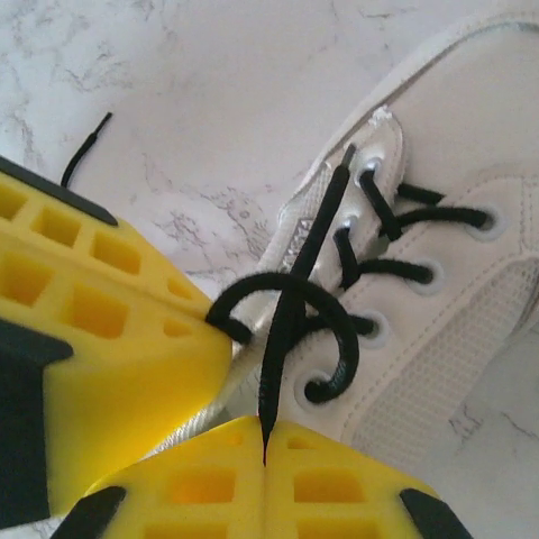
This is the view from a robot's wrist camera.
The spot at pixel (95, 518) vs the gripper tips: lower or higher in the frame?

In the frame, the spot at pixel (95, 518) appears lower than the gripper tips.

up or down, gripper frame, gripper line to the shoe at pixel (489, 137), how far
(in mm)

In the gripper frame, the vertical correction needed to align with the shoe at pixel (489, 137) is 56 millimetres up.

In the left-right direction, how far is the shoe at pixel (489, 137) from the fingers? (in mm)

In the left-right direction, the shoe at pixel (489, 137) is displaced from the claw by 58 millimetres right.

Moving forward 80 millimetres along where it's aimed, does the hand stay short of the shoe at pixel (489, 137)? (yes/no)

No.

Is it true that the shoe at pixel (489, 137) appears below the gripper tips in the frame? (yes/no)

No.

